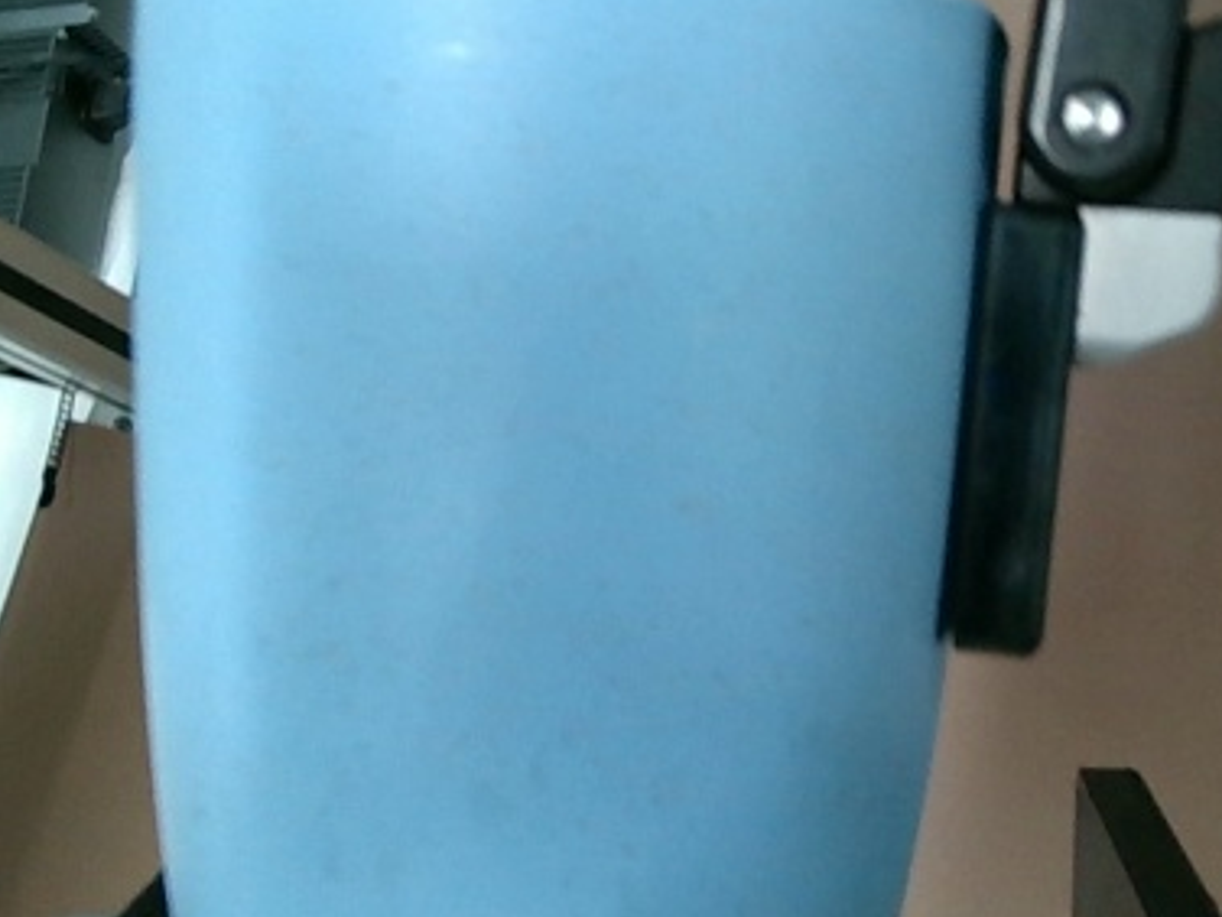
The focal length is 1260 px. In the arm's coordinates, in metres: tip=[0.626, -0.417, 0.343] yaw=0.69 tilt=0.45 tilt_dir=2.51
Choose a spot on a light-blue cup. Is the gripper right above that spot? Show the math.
Light-blue cup: at (563, 216)
Going straight down, the gripper lands at: (707, 789)
Gap right in the picture ≈ 0.007 m, after correcting for the viewing angle (in raw pixels, the point is left of the landing spot)
Gap up in the picture ≈ 0.038 m
Picture right, in the arm's axes = (cos(yaw), sin(yaw)) = (cos(0.69), sin(0.69)) = (0.771, 0.637)
Picture up, in the arm's axes = (-sin(yaw), cos(yaw)) = (-0.637, 0.771)
Move = gap right × picture right + gap up × picture up = 0.007 × (0.771, 0.637) + 0.038 × (-0.637, 0.771) = (-0.019, 0.034) m
Target = tip + move = (0.626, -0.417) + (-0.019, 0.034) = (0.607, -0.383) m
Length of the move = √((-0.019)² + 0.034²) = 0.039 m
Lined up (within 0.02 m)? 0.039 ≥ 0.02, so no
